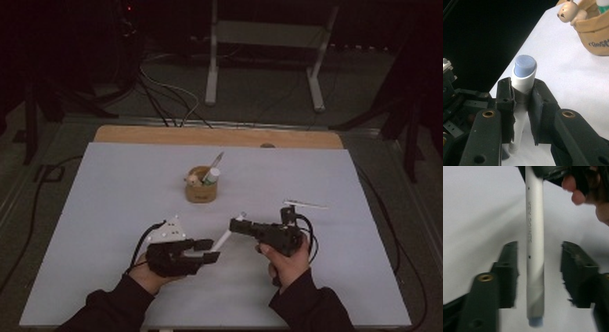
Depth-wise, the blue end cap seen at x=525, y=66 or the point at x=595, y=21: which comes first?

The blue end cap seen at x=525, y=66.

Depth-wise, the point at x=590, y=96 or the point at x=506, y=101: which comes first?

The point at x=506, y=101.

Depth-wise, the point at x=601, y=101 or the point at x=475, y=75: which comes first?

The point at x=601, y=101.

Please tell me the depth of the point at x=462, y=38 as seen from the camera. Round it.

89 cm.

